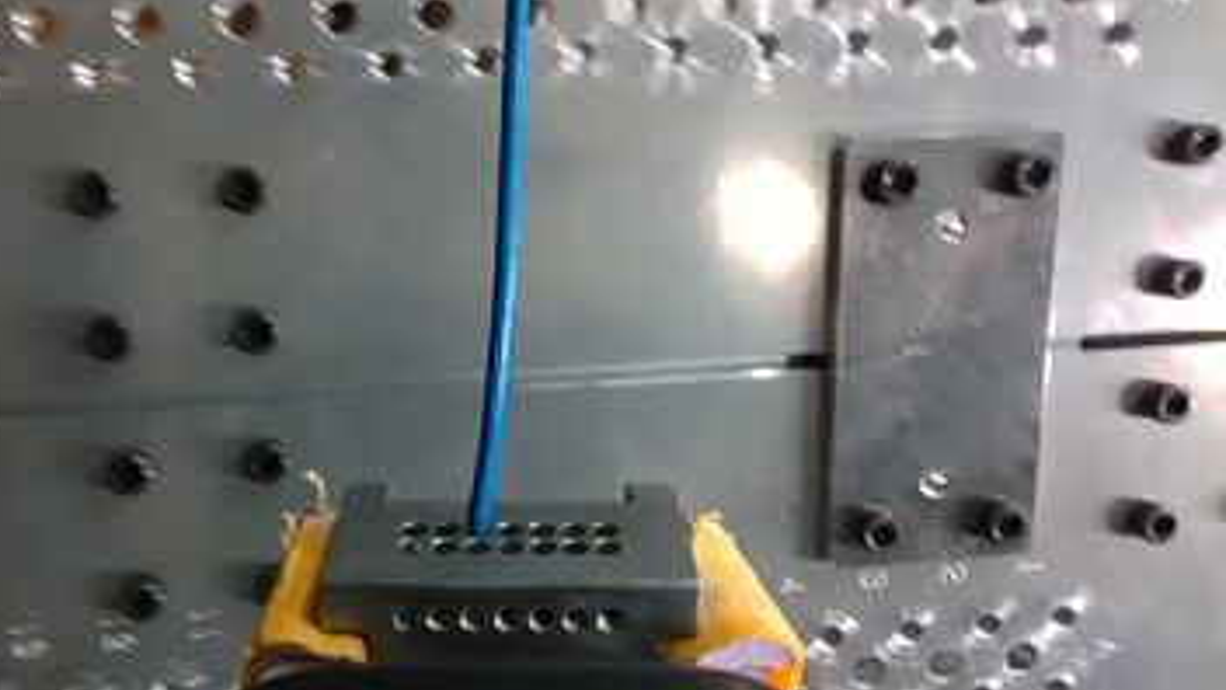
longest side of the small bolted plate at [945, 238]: 0.096 m
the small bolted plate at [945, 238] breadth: 0.048 m
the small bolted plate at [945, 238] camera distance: 0.233 m
